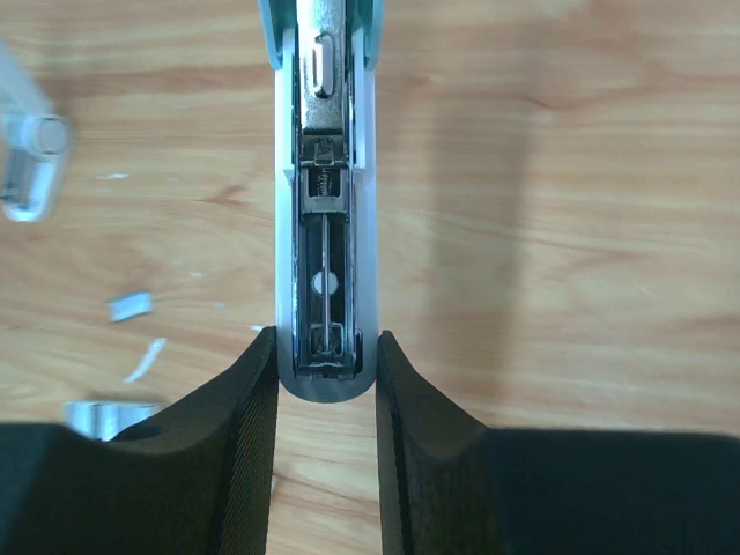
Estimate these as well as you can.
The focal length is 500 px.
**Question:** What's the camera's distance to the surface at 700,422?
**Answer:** 19.0 centimeters

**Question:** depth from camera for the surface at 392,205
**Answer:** 22.9 centimeters

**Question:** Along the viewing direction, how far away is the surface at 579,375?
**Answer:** 20.3 centimeters

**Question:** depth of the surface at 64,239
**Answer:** 28.6 centimeters

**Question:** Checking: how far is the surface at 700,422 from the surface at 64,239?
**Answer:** 32.9 centimeters

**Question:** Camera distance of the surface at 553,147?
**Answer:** 21.1 centimeters

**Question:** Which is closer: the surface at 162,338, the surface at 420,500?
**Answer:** the surface at 420,500

